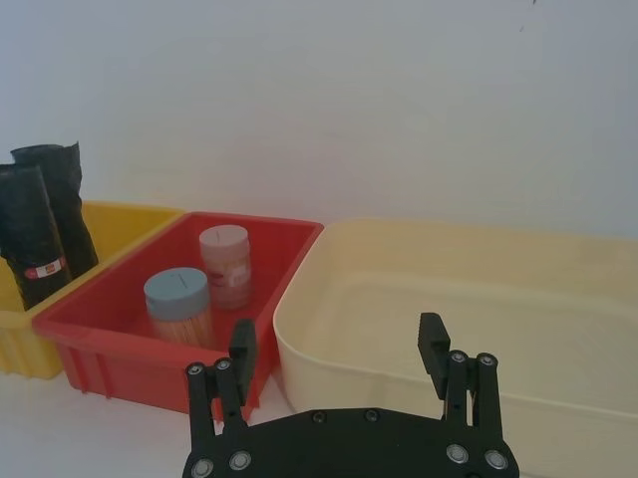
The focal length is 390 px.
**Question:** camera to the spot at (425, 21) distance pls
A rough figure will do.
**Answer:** The distance between the camera and the spot at (425, 21) comes out to 368 millimetres.

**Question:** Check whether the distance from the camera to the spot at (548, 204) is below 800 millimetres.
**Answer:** Yes

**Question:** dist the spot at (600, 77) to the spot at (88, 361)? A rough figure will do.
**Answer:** A straight line from the spot at (600, 77) to the spot at (88, 361) would be 491 millimetres long.

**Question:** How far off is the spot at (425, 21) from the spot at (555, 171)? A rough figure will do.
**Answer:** The spot at (555, 171) and the spot at (425, 21) sit about 200 millimetres from each other.

